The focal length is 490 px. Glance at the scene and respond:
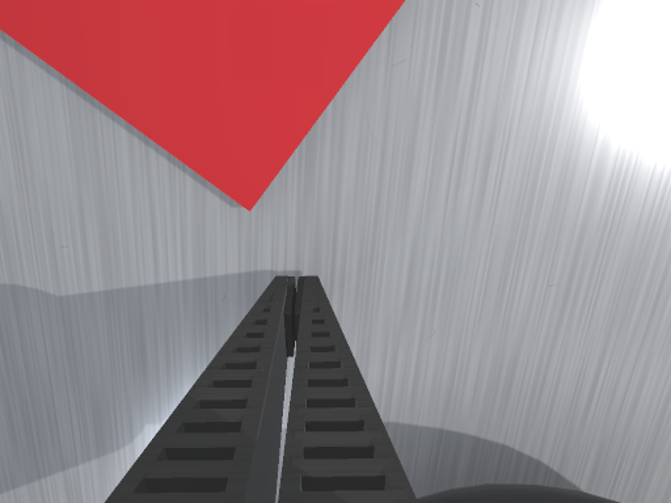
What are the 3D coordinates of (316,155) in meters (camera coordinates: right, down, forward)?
(-0.005, -0.027, 0.139)

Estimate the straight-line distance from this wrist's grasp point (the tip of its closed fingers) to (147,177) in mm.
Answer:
57

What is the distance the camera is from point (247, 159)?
0.436 feet

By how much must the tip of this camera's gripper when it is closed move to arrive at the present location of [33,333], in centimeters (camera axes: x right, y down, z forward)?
(-8.9, 1.3, 1.4)

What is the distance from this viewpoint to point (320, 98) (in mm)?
127

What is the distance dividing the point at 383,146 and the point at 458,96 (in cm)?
2.4

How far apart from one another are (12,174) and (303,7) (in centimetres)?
9.8

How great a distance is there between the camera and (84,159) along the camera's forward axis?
5.60 inches

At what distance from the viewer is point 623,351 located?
0.156 m

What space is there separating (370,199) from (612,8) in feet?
0.257

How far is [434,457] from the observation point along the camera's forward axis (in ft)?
0.566

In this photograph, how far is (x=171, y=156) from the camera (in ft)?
0.463

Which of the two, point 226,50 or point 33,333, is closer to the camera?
point 226,50

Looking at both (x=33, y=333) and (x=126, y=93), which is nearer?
(x=126, y=93)

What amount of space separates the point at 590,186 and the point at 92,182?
0.144 meters

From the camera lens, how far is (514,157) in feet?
0.450

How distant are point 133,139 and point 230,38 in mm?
42

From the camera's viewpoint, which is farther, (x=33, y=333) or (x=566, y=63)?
(x=33, y=333)

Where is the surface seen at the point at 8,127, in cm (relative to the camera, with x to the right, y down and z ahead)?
(-9.4, -3.5, 14.0)

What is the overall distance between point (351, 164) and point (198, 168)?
43 millimetres

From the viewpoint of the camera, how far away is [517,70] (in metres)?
0.130

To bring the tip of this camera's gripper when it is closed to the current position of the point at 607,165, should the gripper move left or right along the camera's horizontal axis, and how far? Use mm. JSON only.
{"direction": "right", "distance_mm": 87}

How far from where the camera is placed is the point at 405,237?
146mm

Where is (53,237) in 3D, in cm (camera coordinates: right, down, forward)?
(-8.7, -0.4, 15.1)
